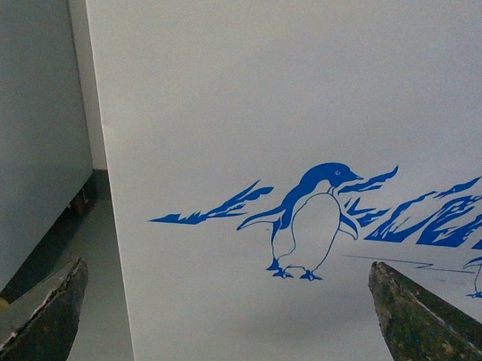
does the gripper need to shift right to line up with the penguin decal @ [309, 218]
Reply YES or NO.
YES
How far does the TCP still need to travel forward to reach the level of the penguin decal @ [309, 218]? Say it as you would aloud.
nineteen centimetres
